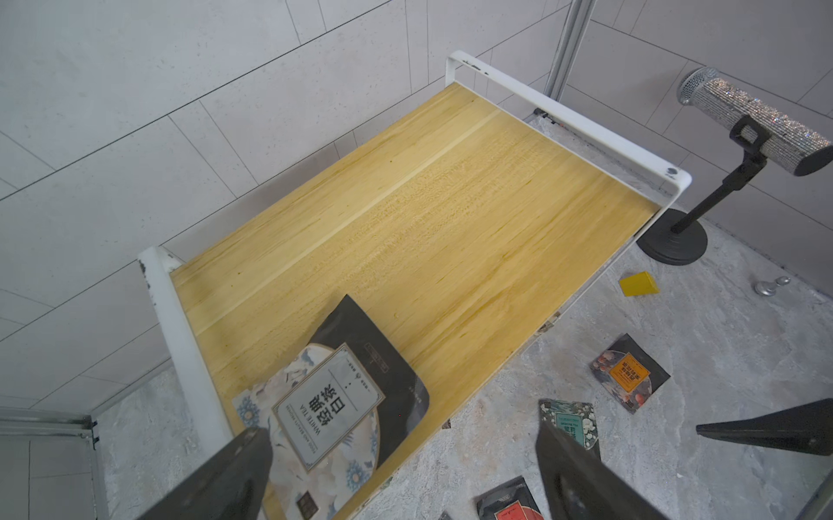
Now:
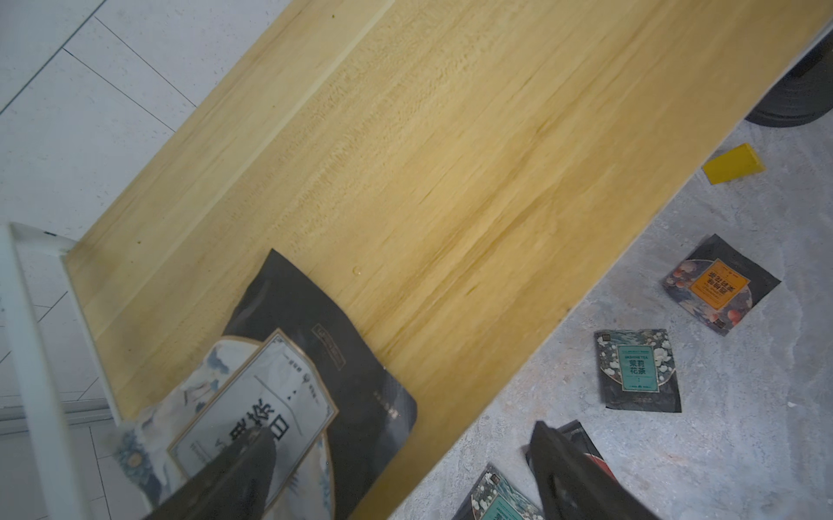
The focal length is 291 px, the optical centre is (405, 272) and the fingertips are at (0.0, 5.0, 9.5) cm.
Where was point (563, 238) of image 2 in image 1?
[512, 315]
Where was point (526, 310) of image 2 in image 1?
[491, 350]
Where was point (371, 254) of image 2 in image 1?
[406, 307]
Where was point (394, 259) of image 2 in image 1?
[417, 310]
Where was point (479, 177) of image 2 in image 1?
[471, 274]
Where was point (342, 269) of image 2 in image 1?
[387, 313]
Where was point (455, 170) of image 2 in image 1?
[456, 266]
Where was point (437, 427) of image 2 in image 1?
[439, 409]
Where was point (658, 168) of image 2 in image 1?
[558, 286]
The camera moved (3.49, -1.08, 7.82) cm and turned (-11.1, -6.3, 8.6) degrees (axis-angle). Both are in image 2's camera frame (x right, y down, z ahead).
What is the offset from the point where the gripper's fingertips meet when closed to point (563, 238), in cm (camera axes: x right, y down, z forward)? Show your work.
Match in image 1: (512, 315)
Lens distortion: small
With the camera's turn undone = (512, 315) rotated by (11.1, 6.3, -8.6) degrees = (551, 240)
Disparity in x = 551 − 563 = -12 px
Pixels from centre = 551 − 405 = 146 px
Depth = (focal length × move right − pixels from centre × move ahead) ÷ disparity = (291 × 3.49 − 146 × 7.82) ÷ (-12) = (1015.59 − 1141.72) ÷ (-12) = -126.13 ÷ (-12) = 10.5 cm
Right of the camera = (x − centre x) × depth ÷ focal length = (563 − 405) × 10.5 ÷ 291 = 5.7 cm
Down from the camera = (y − centre y) × depth ÷ focal length = (238 − 272) × 10.5 ÷ 291 = -1.2 cm
From the fingertips = (right, down, depth) − fingertips = (5.7, -1.2, 10.5) − (0.0, 5.0, 9.5) = (5.7, -6.2, 1.0) cm
Would the fingertips close on that exact spot? no
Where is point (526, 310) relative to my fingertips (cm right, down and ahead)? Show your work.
Match in image 1: (491, 350)
Lens distortion: small, but non-square pixels can throw off triangulation
Depth ≈ 9.1 cm
Right of the camera = (x − centre x) × depth ÷ focal length = (526 − 405) × 9.1 ÷ 291 = 3.8 cm
Down from the camera = (y − centre y) × depth ÷ focal length = (310 − 272) × 9.1 ÷ 291 = 1.2 cm
From the fingertips = (right, down, depth) − fingertips = (3.8, 1.2, 9.1) − (0.0, 5.0, 9.5) = (3.8, -3.8, -0.4) cm
Would the fingertips close on that exact spot? no
